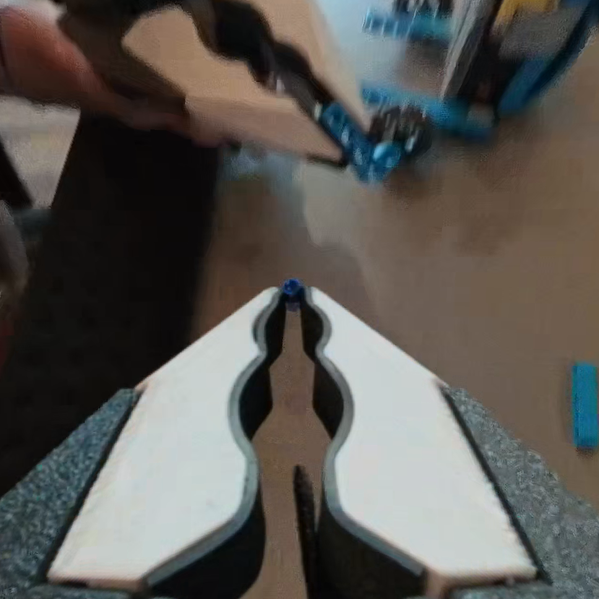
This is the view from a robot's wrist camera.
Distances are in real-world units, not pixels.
Q: What distance separates the spot at <310, 546> from the spot at <103, 68>? Use a full sentence.
A: The spot at <103, 68> lies at a distance from the spot at <310, 546> of about 217 millimeters.
Q: What's the range from the camera to the spot at <42, 540>? Use a full sentence.
A: The estimated depth of the spot at <42, 540> from the camera is 65 millimeters.
Q: how far apart the spot at <42, 540> and the spot at <221, 289>
Use a full sentence.
A: The vector from the spot at <42, 540> to the spot at <221, 289> has a length of 228 millimeters.
Q: Report the depth value at the spot at <99, 99>. Use a full sentence.
A: The z-distance from the camera to the spot at <99, 99> is 294 millimeters.
Q: I want to know how far the spot at <573, 255> is from the spot at <99, 99>. Use a full sentence.
A: The Euclidean distance from the spot at <573, 255> to the spot at <99, 99> measures 275 millimeters.
Q: Need depth of the spot at <557, 437> from the camera. Use a full sentence.
A: The distance from the camera to the spot at <557, 437> is 223 millimeters.
Q: Determine whether the spot at <103, 68> or the spot at <221, 289> is closer to the camera. Use a full sentence.
A: Measured from the camera, the closer of the spot at <103, 68> and the spot at <221, 289> is the spot at <103, 68>.
Q: Does the spot at <573, 255> fall at a range of less than 200 millimeters from the camera?
A: no
